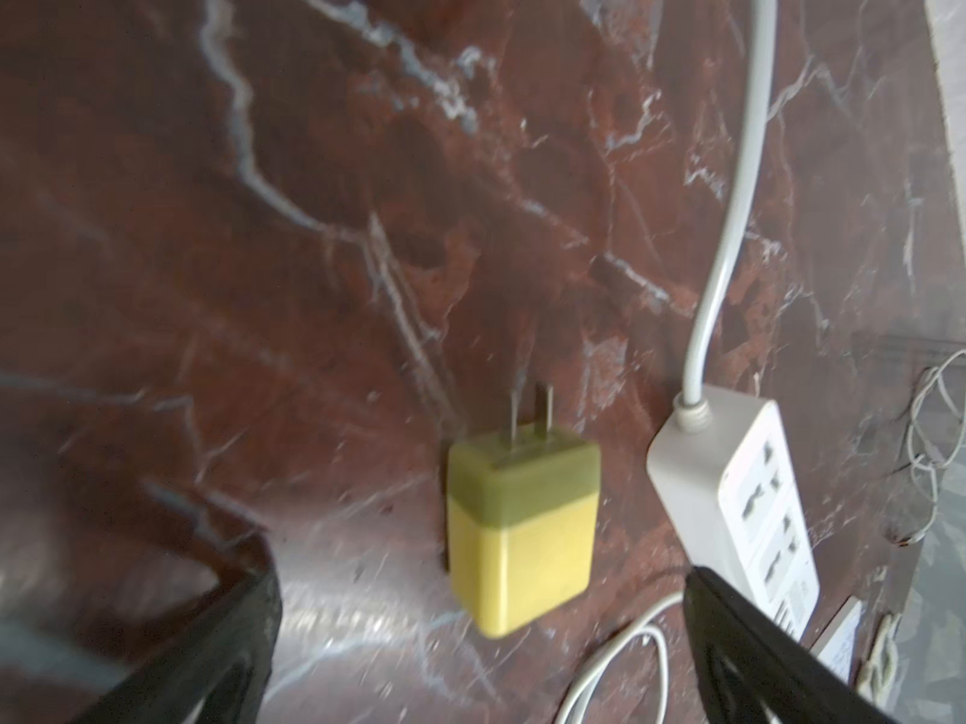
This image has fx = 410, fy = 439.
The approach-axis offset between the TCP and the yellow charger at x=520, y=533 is 0.5 in.
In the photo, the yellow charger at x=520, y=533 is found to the right of the gripper.
